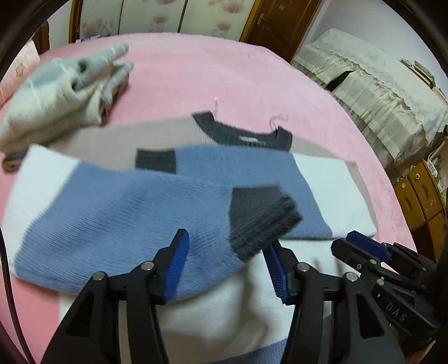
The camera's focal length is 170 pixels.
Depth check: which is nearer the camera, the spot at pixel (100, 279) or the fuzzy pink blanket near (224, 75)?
spot at pixel (100, 279)

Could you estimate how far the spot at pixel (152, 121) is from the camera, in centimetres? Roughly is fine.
21

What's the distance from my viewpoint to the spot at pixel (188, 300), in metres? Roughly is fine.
0.12

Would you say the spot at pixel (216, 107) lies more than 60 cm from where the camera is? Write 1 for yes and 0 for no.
0

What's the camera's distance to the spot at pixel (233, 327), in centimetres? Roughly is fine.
11

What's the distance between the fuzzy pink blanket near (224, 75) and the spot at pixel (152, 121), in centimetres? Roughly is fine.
30

